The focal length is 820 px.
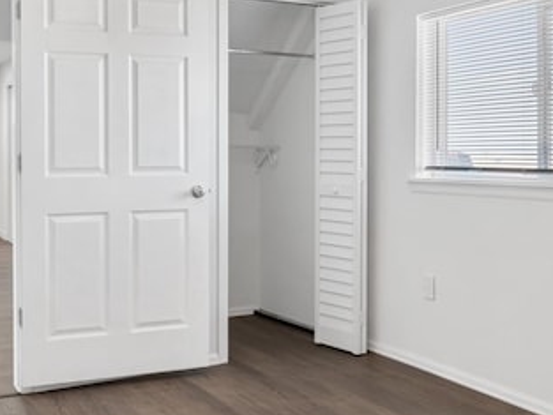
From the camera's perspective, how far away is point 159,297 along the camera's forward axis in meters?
4.13

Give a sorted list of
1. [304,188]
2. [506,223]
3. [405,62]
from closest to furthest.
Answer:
1. [506,223]
2. [405,62]
3. [304,188]

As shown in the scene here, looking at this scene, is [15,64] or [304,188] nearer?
[15,64]

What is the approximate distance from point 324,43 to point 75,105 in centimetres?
145

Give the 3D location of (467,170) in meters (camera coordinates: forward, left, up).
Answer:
(3.92, -0.93, 0.18)

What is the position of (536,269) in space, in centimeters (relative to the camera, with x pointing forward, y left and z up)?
(344, -112, -27)

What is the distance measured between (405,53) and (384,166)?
620 millimetres

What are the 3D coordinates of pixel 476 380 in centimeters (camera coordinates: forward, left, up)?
(381, -95, -82)

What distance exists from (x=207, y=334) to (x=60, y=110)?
52.6 inches

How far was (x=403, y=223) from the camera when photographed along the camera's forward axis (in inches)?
170

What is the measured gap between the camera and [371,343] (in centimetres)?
459

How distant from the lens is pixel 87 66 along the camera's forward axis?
3935 mm

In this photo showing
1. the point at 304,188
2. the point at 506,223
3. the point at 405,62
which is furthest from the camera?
the point at 304,188

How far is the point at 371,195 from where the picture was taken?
14.9 ft

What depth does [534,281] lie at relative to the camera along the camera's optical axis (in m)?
3.45

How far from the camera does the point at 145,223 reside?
161 inches

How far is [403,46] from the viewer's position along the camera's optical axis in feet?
14.0

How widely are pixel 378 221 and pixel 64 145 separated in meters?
1.71

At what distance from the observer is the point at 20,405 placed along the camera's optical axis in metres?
3.72

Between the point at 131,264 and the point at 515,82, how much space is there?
2.03 m

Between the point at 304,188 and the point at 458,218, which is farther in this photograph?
the point at 304,188

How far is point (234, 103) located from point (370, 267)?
5.32 feet
